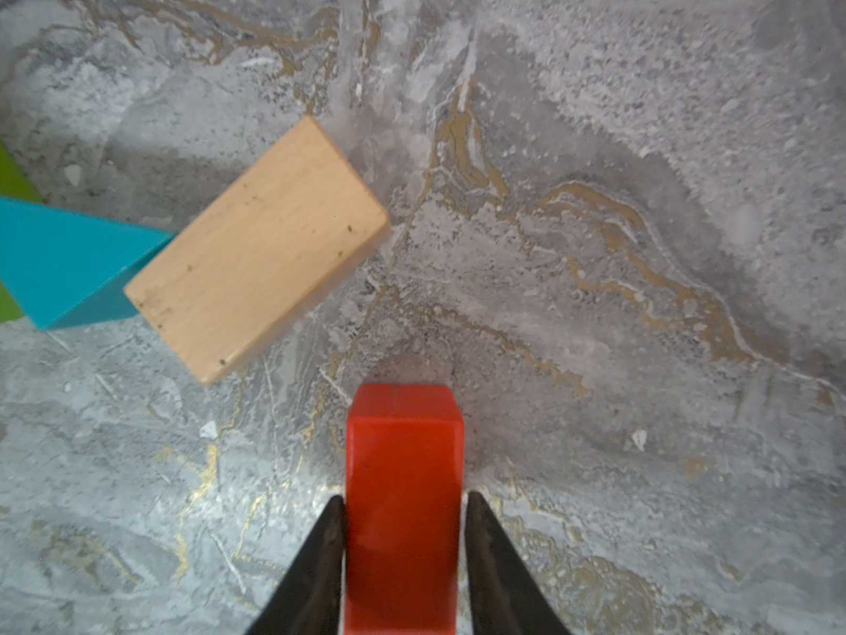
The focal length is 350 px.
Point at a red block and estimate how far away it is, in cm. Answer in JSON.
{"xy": [406, 424], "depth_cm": 8.1}
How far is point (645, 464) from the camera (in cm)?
12.1
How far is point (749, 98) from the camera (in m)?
0.111
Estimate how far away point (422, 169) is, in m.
0.112
